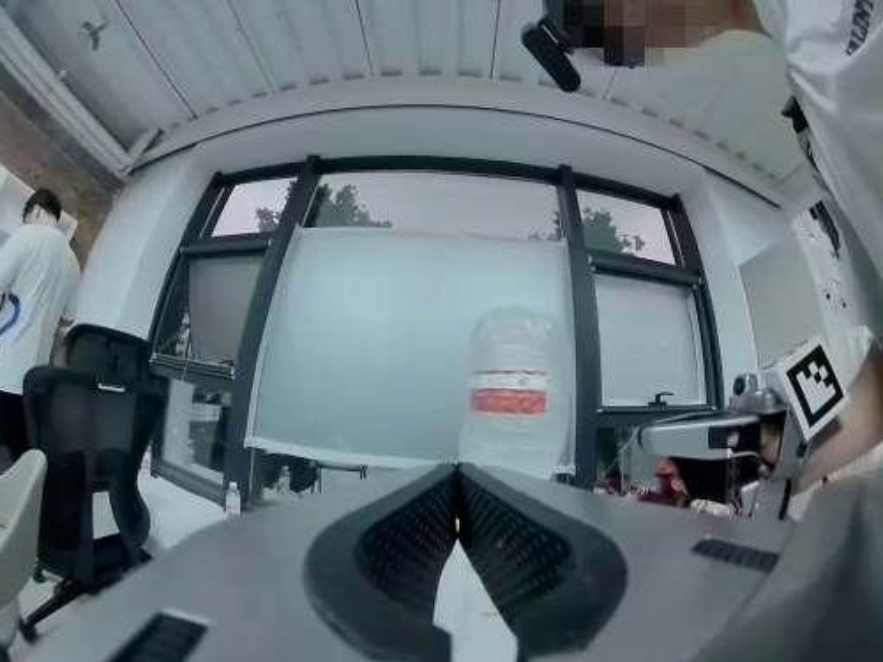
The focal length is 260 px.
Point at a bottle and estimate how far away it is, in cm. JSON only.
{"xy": [518, 419], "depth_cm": 56.9}
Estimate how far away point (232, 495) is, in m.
0.868
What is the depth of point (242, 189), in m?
1.585
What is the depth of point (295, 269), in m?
1.362
